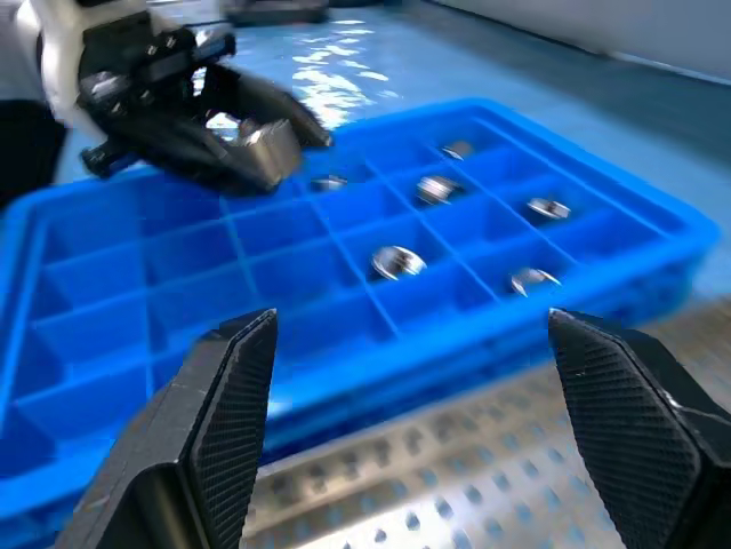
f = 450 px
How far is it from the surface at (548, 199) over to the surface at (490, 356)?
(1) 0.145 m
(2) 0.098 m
(1)

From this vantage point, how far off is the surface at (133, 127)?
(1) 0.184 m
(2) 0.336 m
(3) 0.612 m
(1)

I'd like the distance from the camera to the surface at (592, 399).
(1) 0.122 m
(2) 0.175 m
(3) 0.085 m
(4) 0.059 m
(3)

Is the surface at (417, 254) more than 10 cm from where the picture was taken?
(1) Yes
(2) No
(1)

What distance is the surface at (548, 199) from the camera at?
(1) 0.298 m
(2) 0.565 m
(1)

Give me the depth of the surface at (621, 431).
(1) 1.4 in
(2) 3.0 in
(2)

